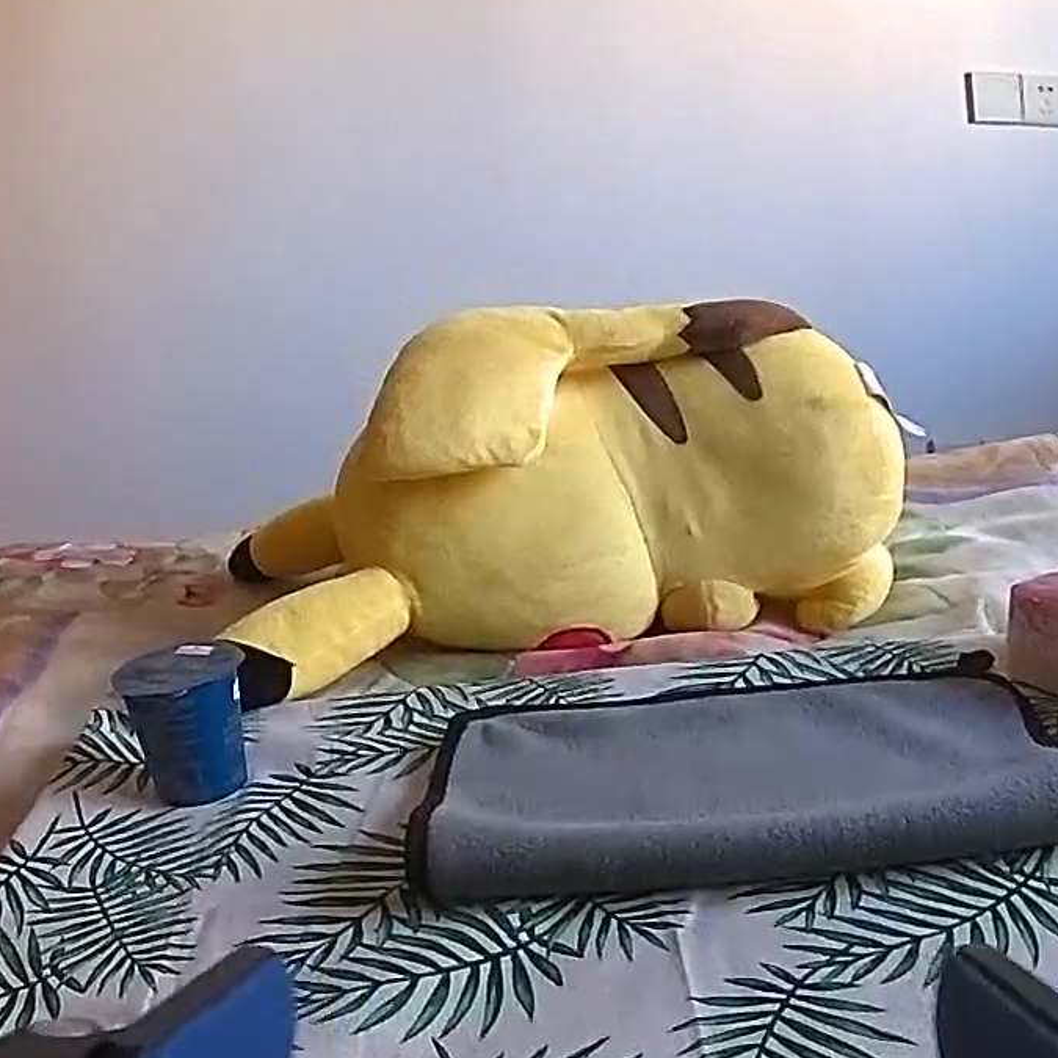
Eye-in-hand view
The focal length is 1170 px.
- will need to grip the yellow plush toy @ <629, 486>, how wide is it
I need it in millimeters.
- Just about 217mm.
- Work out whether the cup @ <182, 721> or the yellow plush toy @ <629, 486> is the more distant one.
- That would be the yellow plush toy.
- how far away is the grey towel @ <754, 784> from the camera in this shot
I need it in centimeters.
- The depth is 51.8cm.
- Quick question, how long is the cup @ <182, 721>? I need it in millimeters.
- Somewhere around 81mm.
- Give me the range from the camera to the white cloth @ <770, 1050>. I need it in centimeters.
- Its depth is about 37.1cm.
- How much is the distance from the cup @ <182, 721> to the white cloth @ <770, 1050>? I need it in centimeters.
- I get 32.6cm.
